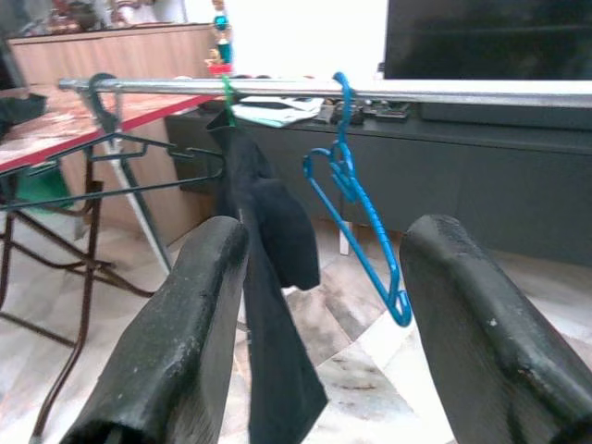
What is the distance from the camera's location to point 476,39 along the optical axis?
39.61 inches

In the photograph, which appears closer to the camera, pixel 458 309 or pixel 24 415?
pixel 458 309

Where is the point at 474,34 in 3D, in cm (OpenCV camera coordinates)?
(48.1, -51.9, 100.3)

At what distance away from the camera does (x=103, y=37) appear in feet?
3.692

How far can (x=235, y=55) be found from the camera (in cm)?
150.9

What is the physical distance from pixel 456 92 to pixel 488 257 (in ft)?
0.838

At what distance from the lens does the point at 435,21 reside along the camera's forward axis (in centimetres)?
103.0

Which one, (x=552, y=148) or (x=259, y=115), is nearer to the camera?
(x=552, y=148)

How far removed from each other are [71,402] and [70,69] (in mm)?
1055

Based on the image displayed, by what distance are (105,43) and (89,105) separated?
823 millimetres

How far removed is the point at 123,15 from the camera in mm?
1345

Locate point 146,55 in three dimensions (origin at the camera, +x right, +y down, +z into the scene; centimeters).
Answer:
(-52.6, -58.3, 126.0)

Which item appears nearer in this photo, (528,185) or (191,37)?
(528,185)

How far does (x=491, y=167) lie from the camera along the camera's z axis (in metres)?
0.927

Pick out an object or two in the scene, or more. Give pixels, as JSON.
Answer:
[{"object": "garment", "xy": [268, 305]}]

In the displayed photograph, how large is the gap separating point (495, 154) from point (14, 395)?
136.6 cm

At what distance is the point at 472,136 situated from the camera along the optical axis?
36.87 inches

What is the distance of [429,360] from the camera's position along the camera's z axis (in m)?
0.087
